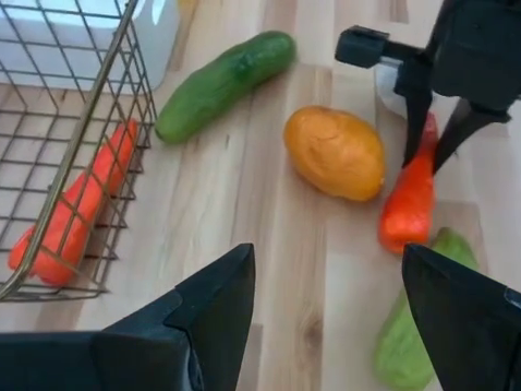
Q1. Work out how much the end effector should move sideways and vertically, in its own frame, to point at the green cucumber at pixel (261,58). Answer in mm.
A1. It's 44 mm to the left and 67 mm up.

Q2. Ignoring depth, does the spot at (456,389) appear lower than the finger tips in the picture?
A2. Yes.

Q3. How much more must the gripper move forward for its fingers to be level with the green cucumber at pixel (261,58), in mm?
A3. Something like 253 mm.

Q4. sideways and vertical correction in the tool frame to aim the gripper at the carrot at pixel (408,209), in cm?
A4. To line the gripper up with the carrot at pixel (408,209) in its own frame, it should move 7.3 cm to the right and 4.1 cm down.

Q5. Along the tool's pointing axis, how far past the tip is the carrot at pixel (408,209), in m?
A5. 0.149 m in the pointing direction.

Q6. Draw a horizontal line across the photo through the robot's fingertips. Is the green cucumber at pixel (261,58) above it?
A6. Yes.

